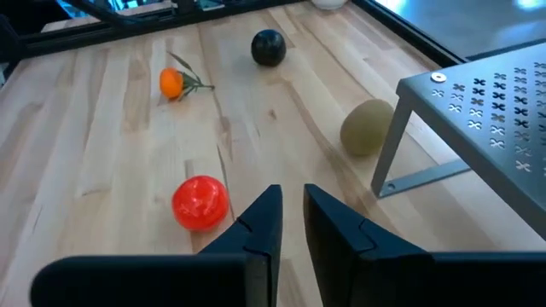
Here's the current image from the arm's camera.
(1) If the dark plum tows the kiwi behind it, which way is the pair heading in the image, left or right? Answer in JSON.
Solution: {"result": "left"}
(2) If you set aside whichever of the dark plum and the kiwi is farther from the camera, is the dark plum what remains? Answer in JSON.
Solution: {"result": "no"}
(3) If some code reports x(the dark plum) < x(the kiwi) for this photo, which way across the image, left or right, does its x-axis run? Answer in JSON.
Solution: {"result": "right"}
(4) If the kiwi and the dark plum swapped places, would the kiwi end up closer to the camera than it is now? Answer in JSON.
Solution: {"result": "no"}
